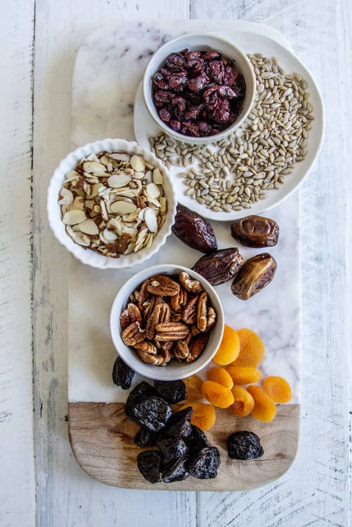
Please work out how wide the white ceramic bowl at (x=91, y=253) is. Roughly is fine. 4 in
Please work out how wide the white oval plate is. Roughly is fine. 7 in
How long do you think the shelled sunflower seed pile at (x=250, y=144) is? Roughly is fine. 6 in
